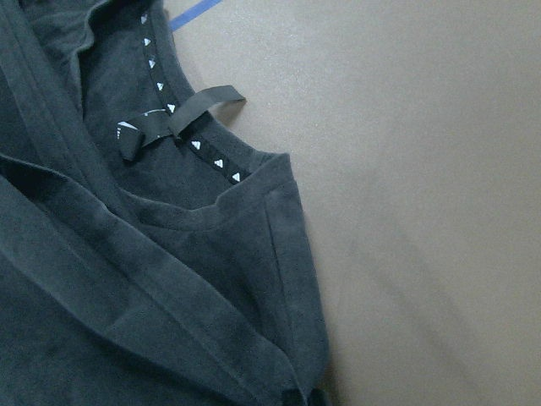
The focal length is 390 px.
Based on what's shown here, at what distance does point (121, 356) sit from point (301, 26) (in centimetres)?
23.0

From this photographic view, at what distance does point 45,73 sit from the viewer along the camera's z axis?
0.29 metres

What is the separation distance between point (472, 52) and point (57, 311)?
28.3cm

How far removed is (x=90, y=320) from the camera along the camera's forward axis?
8.23 inches

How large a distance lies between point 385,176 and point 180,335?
141 millimetres

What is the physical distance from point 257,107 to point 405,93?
9.1 centimetres

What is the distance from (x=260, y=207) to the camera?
0.708ft

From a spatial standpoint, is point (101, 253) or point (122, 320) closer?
point (122, 320)

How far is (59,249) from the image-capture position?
226 millimetres

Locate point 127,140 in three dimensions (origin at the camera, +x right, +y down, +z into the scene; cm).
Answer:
(-9.7, -4.1, 26.3)

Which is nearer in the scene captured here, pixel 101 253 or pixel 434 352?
pixel 434 352

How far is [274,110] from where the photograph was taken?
0.809 ft

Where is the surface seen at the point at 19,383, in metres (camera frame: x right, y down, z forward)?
(-0.134, 0.097, 0.206)

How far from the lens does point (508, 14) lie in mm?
238

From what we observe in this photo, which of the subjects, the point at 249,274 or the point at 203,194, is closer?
the point at 249,274

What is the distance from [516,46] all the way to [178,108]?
0.692 feet

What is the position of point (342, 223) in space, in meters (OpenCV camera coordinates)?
(0.039, 0.012, 0.216)

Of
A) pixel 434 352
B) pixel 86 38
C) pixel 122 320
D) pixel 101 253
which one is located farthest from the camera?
pixel 86 38

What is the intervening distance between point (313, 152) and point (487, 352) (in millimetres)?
136

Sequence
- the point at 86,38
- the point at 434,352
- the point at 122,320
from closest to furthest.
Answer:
the point at 434,352 → the point at 122,320 → the point at 86,38

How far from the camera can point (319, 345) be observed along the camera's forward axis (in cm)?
18.6

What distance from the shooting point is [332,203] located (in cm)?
22.1

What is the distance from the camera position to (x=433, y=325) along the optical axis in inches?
7.56
